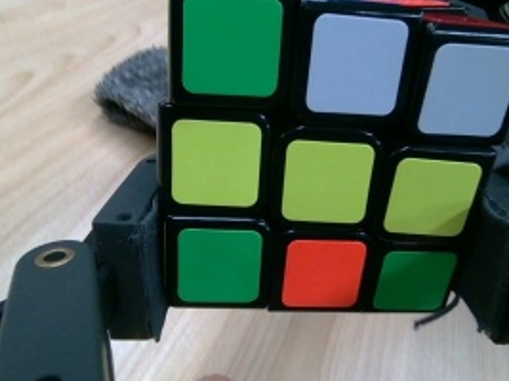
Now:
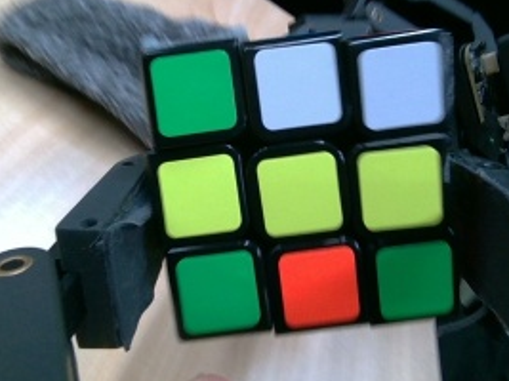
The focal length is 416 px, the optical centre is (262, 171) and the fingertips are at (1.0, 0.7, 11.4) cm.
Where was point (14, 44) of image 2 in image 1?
[113, 100]
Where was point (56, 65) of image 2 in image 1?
[147, 115]
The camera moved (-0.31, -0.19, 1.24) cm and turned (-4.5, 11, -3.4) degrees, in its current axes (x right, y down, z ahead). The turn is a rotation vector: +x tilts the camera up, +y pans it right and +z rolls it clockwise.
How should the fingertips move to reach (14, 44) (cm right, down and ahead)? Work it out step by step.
Match in image 1: (113, 100)
Lens distortion: small
Without the rotation = (113, 100) rotated by (4.5, -11, 3.4) degrees = (17, 45)
Shift in x = 17 − 14 = 3 px, too small to triangulate
Estimated depth ≈ 21.2 cm
Right of the camera ≈ -12.8 cm
Down from the camera ≈ -6.5 cm
From the fingertips = (right, down, depth) − fingertips = (-12.8, -6.5, 21.2) − (1.0, 0.7, 11.4) = (-13.8, -7.2, 9.8) cm
Would closing now pinch that exact spot? no
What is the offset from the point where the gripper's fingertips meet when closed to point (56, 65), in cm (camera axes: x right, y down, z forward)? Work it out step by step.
Match in image 1: (147, 115)
Lens distortion: small
Without the rotation = (147, 115) rotated by (4.5, -11, 3.4) degrees = (57, 66)
Shift in x = 57 − 56 = 1 px, too small to triangulate
Estimated depth ≈ 20.8 cm
Right of the camera = (x − centre x) × depth ÷ focal length = (56 − 262) × 20.8 ÷ 416 = -10.3 cm
Down from the camera = (y − centre y) × depth ÷ focal length = (65 − 171) × 20.8 ÷ 416 = -5.3 cm
From the fingertips = (right, down, depth) − fingertips = (-10.3, -5.3, 20.8) − (1.0, 0.7, 11.4) = (-11.3, -6.0, 9.4) cm
Would closing now pinch that exact spot? no
